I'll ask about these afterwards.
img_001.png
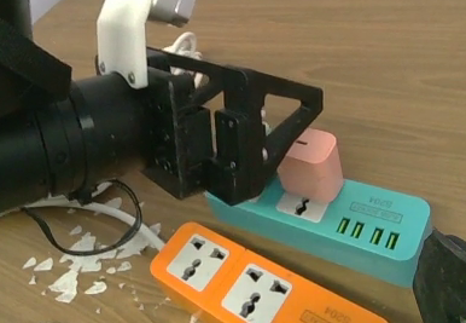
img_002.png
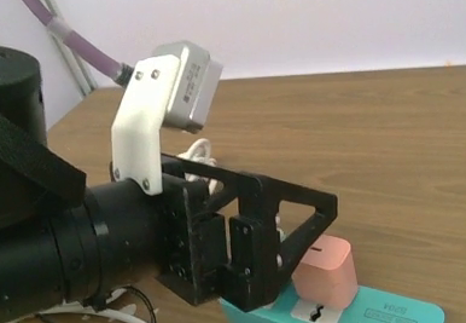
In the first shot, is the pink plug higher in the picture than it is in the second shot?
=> yes
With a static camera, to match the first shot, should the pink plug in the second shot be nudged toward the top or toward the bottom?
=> toward the top
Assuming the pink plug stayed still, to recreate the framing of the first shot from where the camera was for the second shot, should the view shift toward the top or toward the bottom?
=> toward the bottom
